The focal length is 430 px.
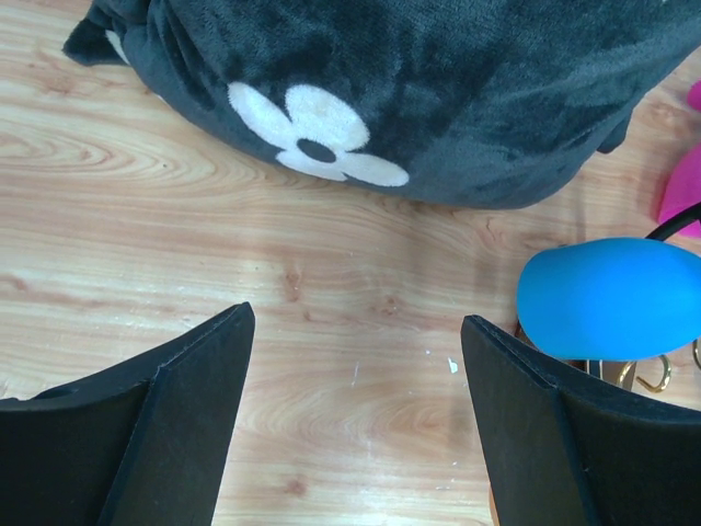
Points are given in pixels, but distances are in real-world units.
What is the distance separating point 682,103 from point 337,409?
21.82 inches

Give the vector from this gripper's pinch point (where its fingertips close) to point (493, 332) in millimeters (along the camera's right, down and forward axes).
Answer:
(39, 0, -30)

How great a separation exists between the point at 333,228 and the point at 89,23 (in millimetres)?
269

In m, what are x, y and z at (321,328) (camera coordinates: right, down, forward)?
(-0.032, 0.054, 0.378)

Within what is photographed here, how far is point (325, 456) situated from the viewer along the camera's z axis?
362 mm

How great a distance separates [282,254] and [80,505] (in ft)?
1.05

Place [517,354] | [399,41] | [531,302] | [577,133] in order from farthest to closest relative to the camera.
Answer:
[531,302] > [577,133] > [399,41] > [517,354]

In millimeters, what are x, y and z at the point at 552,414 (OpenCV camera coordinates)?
(37, 28, 80)

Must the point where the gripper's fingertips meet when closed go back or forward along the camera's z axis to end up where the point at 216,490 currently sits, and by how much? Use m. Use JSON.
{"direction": "back", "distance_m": 0.033}

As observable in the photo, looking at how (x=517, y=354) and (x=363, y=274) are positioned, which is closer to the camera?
(x=517, y=354)

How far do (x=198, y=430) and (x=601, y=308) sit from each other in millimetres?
230

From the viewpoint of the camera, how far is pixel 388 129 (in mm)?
241

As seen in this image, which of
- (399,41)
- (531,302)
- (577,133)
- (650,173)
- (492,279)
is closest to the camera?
(399,41)

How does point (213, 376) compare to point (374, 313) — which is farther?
point (374, 313)

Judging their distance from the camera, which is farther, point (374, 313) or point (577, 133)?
point (374, 313)

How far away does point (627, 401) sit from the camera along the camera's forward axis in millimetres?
76

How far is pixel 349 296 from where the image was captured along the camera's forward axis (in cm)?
38.9

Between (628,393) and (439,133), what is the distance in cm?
18.6

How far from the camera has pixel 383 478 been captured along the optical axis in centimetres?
37.1

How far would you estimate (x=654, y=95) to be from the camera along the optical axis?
515 millimetres

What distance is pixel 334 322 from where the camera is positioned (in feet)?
1.25

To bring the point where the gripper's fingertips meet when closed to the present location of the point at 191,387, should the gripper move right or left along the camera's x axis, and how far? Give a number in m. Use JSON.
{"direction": "left", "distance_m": 0.037}

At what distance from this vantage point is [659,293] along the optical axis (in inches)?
9.00

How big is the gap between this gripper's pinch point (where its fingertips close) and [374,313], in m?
0.24

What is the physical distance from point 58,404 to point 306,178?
350mm

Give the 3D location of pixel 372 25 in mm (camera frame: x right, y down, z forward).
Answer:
(7, -110, 193)

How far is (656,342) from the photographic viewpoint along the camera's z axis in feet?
0.73
